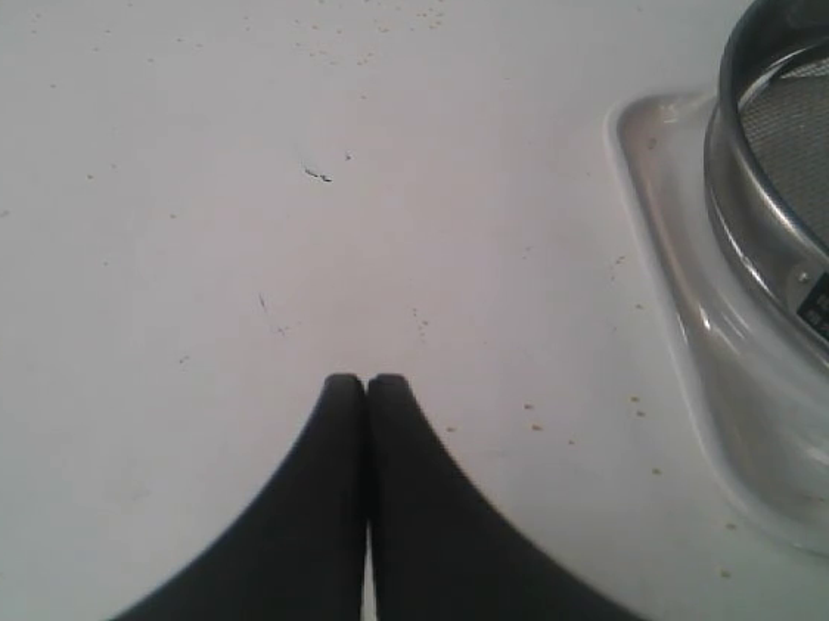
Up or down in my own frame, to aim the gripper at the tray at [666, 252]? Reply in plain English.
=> In the tool frame, pointing straight at the tray at [666, 252] requires the gripper to move down.
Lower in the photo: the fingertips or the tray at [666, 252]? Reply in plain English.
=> In the photo, the fingertips appear lower than the tray at [666, 252].
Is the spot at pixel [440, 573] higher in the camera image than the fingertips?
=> Nope.
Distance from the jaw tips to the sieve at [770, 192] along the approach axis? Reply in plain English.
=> The sieve at [770, 192] lies ahead of the gripper tips, along the gripper axis, by 0.105 m.
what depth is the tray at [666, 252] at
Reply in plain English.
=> Looking through the camera, the tray at [666, 252] is about 0.268 m away.
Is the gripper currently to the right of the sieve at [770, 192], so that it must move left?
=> Nope
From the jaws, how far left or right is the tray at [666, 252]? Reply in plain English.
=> The off-center distance of the tray at [666, 252] from the gripper centerline is 0.112 m right.
